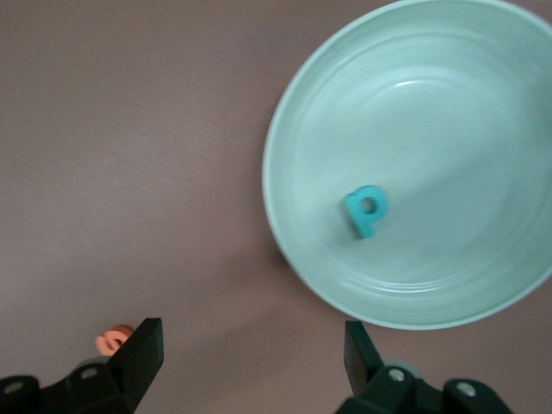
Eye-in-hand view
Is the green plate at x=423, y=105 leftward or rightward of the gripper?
right
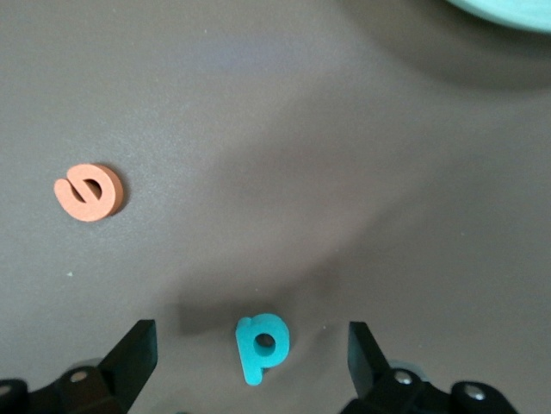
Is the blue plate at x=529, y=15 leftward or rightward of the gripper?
right
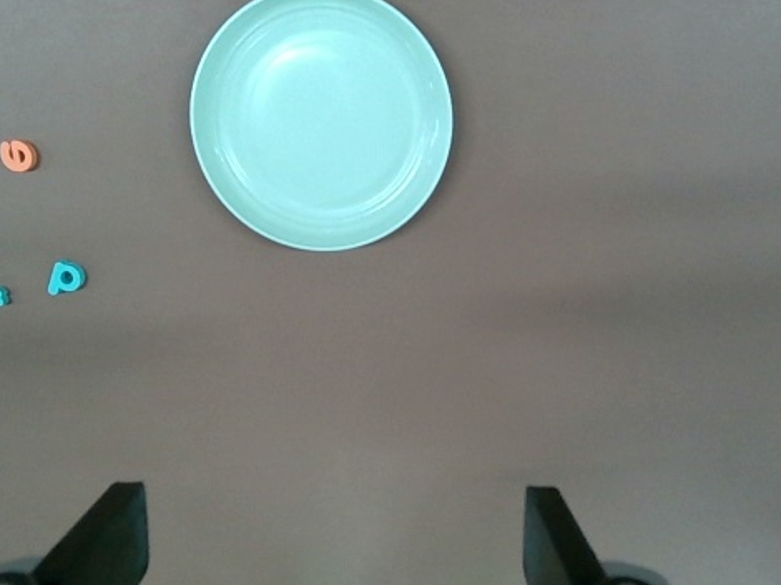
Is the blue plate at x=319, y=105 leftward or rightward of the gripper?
left
